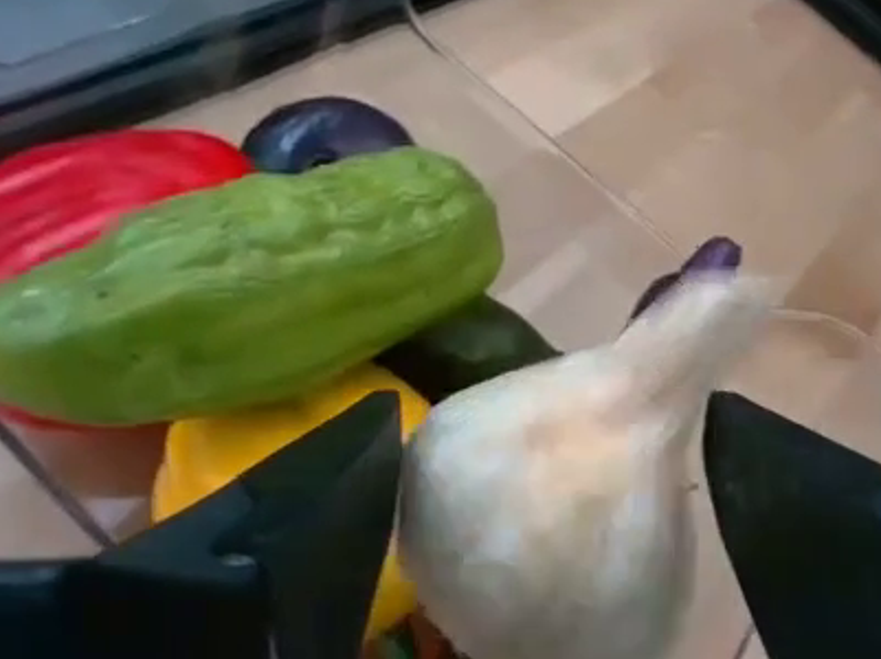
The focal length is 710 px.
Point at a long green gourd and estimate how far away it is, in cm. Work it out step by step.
Pixel: (227, 293)
Edge pixels: (179, 195), (240, 409)
Span in the image = √((240 - 179)² + (409 - 195)²) = 223 px
True span ≈ 4.3 cm
Distance = focal length × true span / span in the image = 710 × 4.3 / 223 = 13.7 cm
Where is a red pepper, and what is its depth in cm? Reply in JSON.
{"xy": [60, 194], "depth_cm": 17.3}
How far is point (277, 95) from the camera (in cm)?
31.3
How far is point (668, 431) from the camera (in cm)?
10.8
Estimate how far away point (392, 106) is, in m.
0.333
